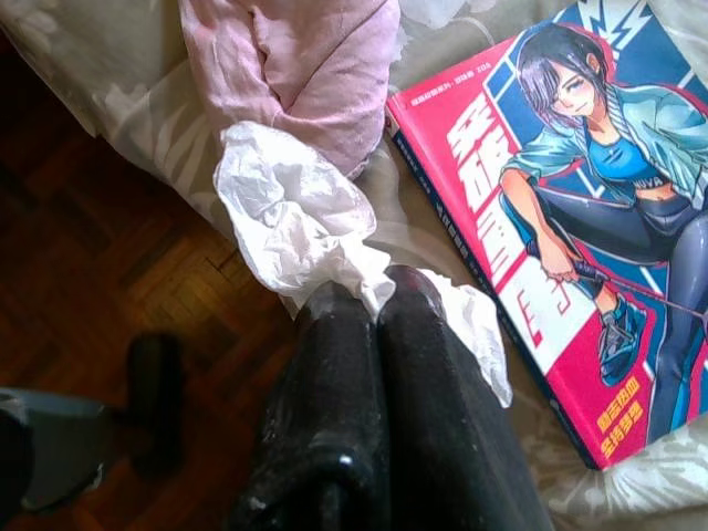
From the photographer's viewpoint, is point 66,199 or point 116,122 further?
point 66,199

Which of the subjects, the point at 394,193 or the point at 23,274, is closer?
the point at 394,193

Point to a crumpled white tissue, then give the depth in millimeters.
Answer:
[289, 216], 101 millimeters

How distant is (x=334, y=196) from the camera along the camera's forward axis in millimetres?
113

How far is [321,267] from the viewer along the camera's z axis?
0.302ft

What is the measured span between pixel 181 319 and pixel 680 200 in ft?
2.31

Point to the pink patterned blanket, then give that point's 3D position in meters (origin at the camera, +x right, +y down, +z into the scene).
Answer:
[304, 65], at (-0.021, -0.086, 0.189)

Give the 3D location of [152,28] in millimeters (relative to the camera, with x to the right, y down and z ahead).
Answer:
(-104, -123, 226)

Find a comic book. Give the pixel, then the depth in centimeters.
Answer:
(553, 209), 20.6 centimeters

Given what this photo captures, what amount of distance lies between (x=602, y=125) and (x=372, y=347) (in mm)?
202

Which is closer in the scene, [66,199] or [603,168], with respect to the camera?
[603,168]

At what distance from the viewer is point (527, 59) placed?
0.21m

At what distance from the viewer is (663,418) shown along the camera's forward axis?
0.20 metres

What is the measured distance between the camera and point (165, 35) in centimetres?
22.6

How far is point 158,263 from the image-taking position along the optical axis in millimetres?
754

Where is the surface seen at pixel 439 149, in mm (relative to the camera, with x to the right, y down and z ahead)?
(40, -54, 206)

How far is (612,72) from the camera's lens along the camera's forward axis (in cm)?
21.0

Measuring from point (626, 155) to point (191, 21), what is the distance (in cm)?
21.5

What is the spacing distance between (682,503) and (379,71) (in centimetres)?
24.3

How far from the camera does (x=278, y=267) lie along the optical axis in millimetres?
97
